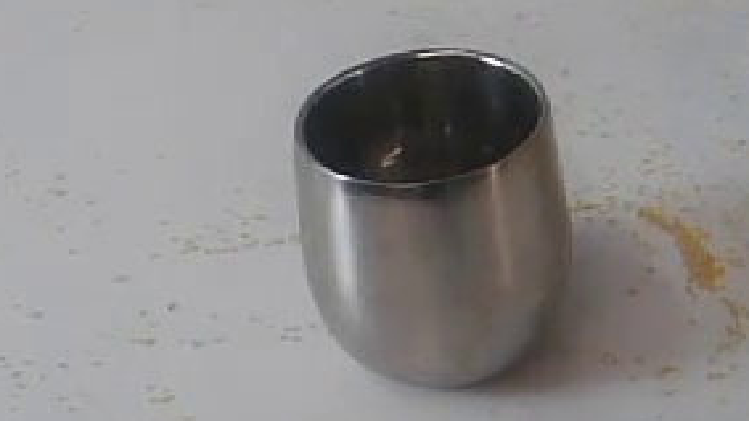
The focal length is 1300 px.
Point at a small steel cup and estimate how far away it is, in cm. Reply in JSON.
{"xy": [427, 157], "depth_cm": 36.8}
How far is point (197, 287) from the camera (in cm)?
40.7
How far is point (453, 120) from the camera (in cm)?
36.2
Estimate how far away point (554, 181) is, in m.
0.331
